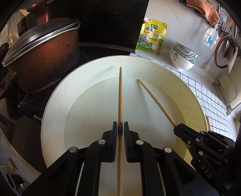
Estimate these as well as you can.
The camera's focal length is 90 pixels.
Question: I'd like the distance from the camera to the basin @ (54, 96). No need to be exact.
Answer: Approx. 11 cm

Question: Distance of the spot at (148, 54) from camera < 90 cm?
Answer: Yes

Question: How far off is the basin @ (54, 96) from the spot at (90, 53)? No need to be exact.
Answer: Approx. 27 cm

